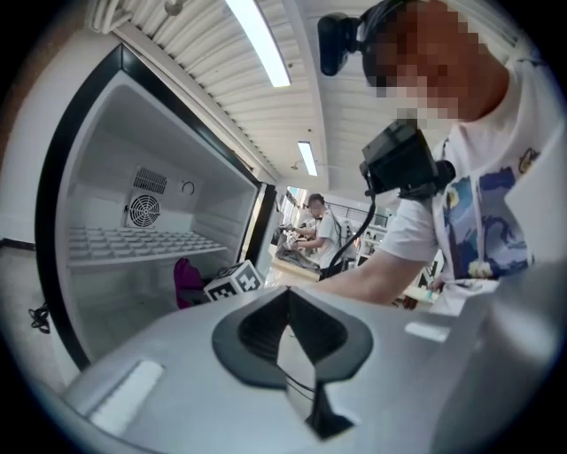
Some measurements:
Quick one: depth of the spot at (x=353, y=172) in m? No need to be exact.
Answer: Roughly 2.7 m from the viewpoint.
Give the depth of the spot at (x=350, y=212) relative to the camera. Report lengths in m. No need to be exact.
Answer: I'd say 4.0 m.
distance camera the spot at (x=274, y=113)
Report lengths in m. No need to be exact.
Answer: It's roughly 1.7 m from the lens.
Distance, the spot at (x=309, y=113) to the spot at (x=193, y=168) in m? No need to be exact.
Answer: Estimated: 2.0 m.
